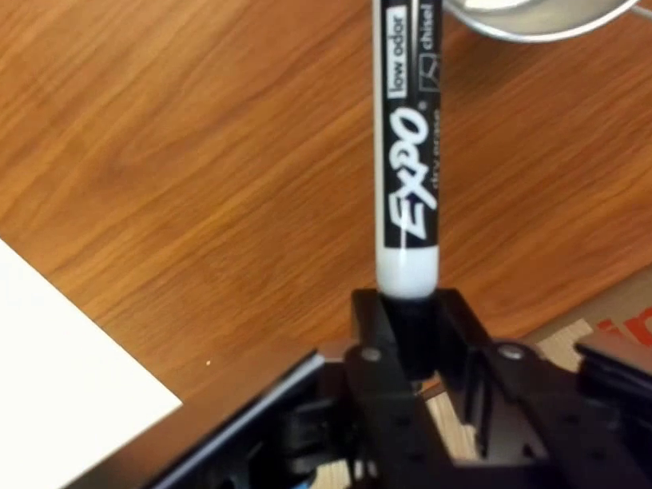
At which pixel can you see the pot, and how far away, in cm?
[560,10], 23.0 cm

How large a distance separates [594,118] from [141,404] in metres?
1.22

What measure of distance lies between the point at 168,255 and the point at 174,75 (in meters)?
0.10

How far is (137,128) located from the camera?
0.28 metres

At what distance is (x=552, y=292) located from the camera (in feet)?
1.06

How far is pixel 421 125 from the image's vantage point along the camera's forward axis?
14.8 centimetres

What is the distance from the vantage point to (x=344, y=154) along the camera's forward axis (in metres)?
0.29

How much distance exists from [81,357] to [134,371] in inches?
4.50

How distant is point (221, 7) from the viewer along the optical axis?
0.857ft

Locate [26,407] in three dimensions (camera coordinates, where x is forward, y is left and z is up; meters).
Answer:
(1.288, 0.669, -0.364)

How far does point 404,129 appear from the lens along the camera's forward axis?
0.15m

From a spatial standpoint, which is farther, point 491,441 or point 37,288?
point 37,288

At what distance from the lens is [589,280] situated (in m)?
0.32

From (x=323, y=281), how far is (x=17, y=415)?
125.5cm

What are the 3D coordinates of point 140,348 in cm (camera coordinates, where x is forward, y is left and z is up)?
(34.1, 10.9, -6.1)

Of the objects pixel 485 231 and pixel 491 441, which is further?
pixel 485 231

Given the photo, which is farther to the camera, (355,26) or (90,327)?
(90,327)

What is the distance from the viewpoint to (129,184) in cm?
29.6
